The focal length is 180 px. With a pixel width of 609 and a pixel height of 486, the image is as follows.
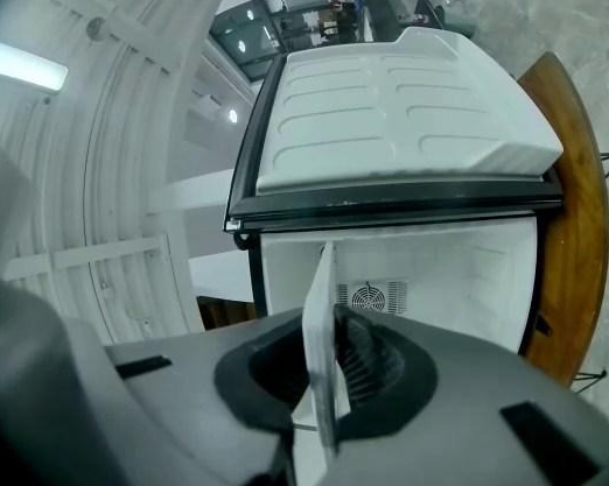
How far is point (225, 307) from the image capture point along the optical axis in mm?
2280

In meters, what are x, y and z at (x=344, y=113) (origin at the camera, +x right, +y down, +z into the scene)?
(0.053, -0.184, 0.208)

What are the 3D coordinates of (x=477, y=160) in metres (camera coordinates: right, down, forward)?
(0.178, -0.083, 0.119)

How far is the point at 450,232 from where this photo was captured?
7.51 inches

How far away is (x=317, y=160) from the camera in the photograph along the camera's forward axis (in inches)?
7.89

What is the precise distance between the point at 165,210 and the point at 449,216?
1987mm

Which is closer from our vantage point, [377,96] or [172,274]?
[377,96]

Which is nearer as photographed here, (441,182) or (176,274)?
(441,182)

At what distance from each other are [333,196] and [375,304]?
1.203 feet

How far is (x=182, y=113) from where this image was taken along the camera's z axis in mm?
1430

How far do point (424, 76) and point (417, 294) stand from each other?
0.491 metres

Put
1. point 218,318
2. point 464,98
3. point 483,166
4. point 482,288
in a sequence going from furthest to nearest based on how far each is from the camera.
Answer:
point 218,318
point 482,288
point 464,98
point 483,166

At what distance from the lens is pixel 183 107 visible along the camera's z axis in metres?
1.422

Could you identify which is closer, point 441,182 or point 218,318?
point 441,182

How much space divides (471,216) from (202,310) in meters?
2.502

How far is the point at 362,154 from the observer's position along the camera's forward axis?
18.7 cm

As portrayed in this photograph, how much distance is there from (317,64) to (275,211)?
33.3 cm

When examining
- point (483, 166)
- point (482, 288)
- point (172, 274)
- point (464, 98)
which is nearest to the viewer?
point (483, 166)

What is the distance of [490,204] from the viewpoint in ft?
0.411

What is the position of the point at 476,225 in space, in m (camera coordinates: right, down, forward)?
(0.233, -0.018, 0.174)

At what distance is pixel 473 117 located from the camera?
0.499 ft

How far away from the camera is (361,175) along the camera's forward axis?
0.168 meters

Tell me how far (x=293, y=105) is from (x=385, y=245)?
365 millimetres
